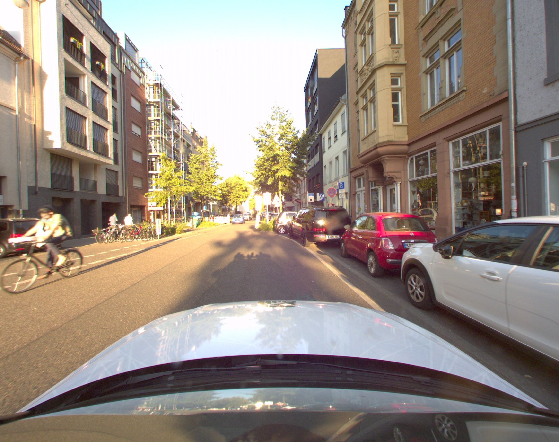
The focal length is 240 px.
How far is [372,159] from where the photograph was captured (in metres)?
12.0

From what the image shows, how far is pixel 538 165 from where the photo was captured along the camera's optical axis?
5.88 meters

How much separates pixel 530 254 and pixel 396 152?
9.73 m

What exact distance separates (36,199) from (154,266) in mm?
12773

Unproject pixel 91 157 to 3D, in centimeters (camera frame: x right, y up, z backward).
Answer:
(-1361, 450, -1647)

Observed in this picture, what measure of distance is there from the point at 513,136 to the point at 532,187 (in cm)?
142

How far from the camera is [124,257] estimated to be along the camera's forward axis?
28.9 feet

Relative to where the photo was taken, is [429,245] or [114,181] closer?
[429,245]

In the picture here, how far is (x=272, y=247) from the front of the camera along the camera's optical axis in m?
9.89

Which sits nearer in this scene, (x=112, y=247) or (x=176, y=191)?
(x=112, y=247)

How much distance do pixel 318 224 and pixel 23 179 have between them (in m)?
16.3

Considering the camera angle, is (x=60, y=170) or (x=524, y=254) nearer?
(x=524, y=254)

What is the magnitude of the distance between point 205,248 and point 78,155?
13157mm

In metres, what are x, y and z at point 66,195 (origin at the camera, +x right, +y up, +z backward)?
(-14.45, 1.72, -15.50)

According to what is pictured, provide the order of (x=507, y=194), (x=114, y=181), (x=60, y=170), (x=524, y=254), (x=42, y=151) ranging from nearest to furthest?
(x=524, y=254) < (x=507, y=194) < (x=42, y=151) < (x=60, y=170) < (x=114, y=181)

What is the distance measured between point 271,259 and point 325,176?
67.1ft

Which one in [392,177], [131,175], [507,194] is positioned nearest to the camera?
[507,194]

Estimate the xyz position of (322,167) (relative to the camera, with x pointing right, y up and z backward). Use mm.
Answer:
(4847, 5941, -26585)

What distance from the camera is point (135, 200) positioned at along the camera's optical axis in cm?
2411

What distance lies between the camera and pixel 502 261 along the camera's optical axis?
250cm

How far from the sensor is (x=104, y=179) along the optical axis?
19.4 meters

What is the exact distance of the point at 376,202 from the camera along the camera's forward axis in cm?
1539

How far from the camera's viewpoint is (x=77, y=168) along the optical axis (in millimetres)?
16371
